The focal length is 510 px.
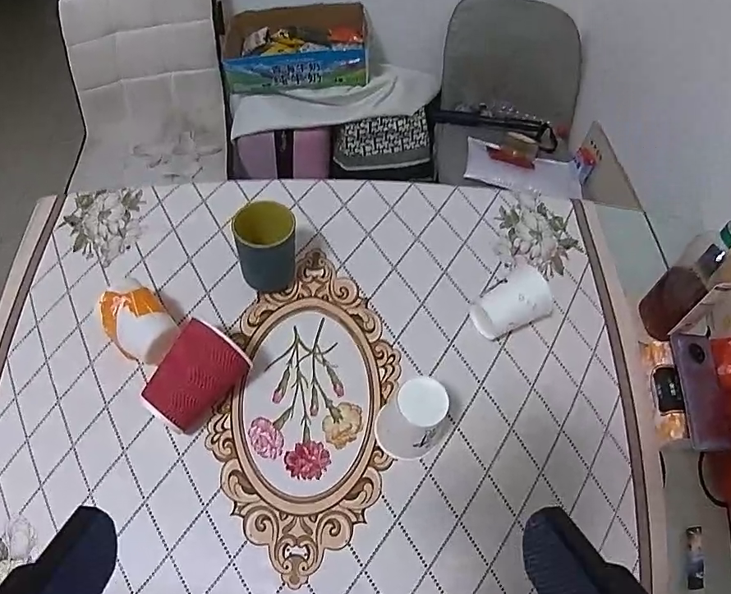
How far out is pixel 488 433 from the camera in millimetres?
563

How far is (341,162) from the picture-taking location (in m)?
1.303

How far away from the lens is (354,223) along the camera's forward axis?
713 mm

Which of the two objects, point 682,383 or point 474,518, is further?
point 682,383

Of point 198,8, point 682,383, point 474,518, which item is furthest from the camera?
point 198,8

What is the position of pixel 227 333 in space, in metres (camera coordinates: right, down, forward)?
(-0.169, 0.044, 0.602)

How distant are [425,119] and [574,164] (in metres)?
0.424

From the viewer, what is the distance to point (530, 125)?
1.303m

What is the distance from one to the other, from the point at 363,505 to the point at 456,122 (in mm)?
1121

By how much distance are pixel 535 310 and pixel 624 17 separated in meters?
0.947

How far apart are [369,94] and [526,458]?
0.956 metres

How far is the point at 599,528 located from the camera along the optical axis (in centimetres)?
50.7

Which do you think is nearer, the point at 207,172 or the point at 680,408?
the point at 680,408

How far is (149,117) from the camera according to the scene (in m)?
1.239

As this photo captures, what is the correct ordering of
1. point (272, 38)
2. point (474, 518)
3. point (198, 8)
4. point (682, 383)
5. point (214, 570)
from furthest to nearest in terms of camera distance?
point (272, 38) > point (198, 8) > point (682, 383) > point (474, 518) > point (214, 570)

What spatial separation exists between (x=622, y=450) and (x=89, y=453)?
65.5 cm

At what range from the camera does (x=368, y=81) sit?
1180 millimetres

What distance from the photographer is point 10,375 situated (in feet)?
1.760

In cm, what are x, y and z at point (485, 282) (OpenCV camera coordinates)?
(16.5, -2.2, 68.0)

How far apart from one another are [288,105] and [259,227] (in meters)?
0.713

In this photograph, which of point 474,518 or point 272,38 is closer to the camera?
point 474,518

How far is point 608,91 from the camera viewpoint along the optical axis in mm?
1159

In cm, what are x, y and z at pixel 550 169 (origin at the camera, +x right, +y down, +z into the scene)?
(49.0, -34.4, 124.6)
